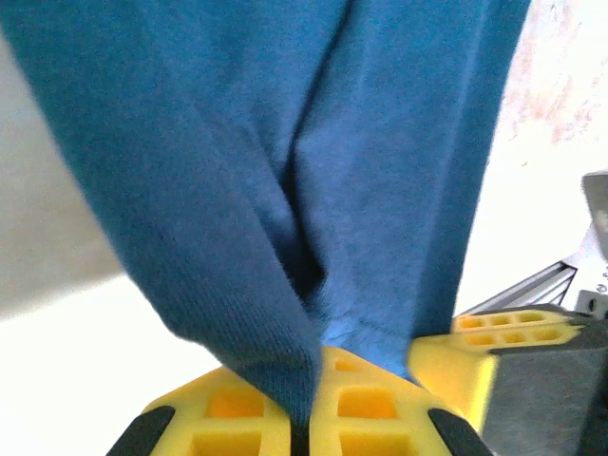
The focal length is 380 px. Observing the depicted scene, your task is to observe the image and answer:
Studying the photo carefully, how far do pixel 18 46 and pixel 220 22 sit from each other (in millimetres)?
44

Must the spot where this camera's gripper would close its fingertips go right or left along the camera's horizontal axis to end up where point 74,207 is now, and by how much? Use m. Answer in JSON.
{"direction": "left", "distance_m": 0.054}

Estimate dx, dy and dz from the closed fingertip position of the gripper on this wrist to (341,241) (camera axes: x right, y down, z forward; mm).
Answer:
(16, -30, 50)

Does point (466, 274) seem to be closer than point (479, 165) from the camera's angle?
No

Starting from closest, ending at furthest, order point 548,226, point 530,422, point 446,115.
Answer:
point 530,422 → point 446,115 → point 548,226

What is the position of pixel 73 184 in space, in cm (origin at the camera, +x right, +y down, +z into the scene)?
(-5.3, -1.1, 8.7)

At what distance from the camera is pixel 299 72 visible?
113 millimetres

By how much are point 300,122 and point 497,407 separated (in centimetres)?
12.3

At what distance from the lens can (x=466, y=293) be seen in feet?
0.99

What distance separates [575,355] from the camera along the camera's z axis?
4.95 inches

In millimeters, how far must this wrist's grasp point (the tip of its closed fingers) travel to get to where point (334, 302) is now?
54

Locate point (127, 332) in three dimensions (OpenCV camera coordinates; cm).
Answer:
(-5.1, 3.1, 11.2)

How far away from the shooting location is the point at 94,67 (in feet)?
0.23

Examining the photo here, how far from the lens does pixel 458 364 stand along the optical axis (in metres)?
0.14

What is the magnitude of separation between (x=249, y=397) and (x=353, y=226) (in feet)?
0.29

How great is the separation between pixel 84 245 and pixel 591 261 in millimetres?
762

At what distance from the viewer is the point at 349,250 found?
149mm

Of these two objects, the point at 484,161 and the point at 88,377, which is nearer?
the point at 88,377

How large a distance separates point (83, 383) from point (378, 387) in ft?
0.29

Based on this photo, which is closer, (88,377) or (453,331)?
(88,377)

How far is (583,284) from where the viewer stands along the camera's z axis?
2.076ft

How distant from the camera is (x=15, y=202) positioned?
0.08 metres

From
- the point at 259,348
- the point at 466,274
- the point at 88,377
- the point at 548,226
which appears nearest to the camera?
the point at 259,348

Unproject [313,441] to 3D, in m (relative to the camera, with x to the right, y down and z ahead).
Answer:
(0.002, 0.031, 0.055)

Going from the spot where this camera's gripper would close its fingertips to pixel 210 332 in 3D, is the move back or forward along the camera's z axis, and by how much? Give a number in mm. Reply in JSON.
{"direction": "back", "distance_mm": 27}

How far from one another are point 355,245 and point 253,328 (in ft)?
0.29

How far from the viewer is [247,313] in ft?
0.22
